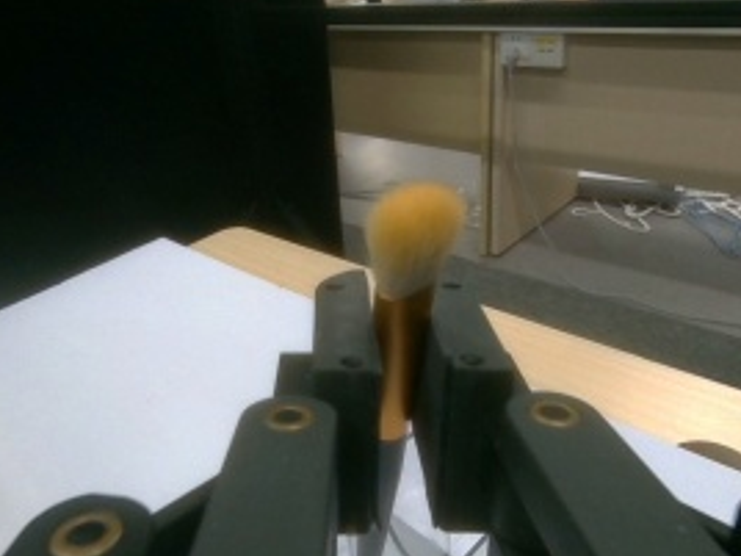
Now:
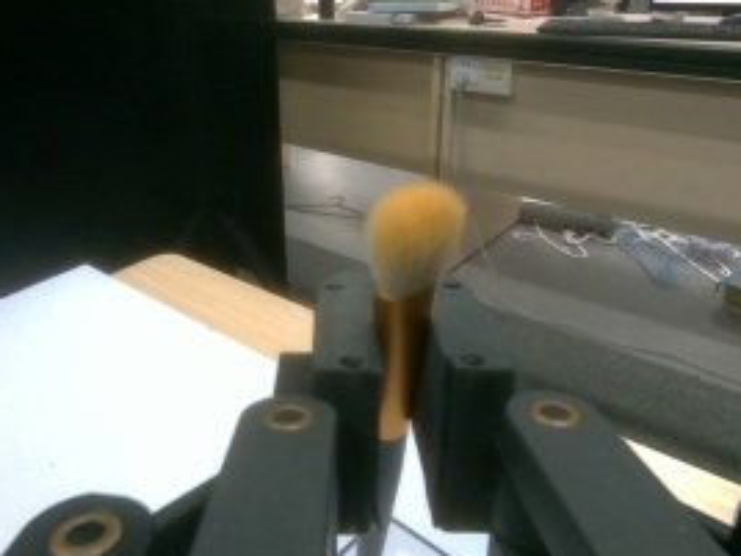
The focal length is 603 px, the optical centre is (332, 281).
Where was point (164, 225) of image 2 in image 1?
[229, 206]
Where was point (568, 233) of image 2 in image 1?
[628, 208]
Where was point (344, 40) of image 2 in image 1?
[393, 23]
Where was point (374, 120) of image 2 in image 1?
[425, 102]
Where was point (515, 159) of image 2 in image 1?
[570, 132]
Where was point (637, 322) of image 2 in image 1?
[704, 293]
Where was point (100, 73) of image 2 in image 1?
[164, 68]
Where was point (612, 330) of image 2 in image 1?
[678, 302]
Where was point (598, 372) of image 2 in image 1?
[664, 344]
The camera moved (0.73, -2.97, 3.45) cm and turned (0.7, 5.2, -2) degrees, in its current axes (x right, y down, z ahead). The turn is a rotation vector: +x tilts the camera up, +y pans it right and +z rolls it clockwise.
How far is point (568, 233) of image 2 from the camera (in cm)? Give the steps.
In image 1: (628, 208)
Lens distortion: small
Without the rotation = (628, 208) rotated by (-0.7, -5.2, 2) degrees = (565, 227)
Disparity in y = 227 - 233 = -6 px, too small to triangulate
Depth by eye ≈ 214.9 cm
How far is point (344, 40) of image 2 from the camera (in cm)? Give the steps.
In image 1: (393, 23)
Lens distortion: small
Without the rotation = (393, 23) rotated by (-0.7, -5.2, 2) degrees = (347, 34)
Disparity in y = 34 - 40 = -6 px, too small to triangulate
Depth by eye ≈ 130.7 cm
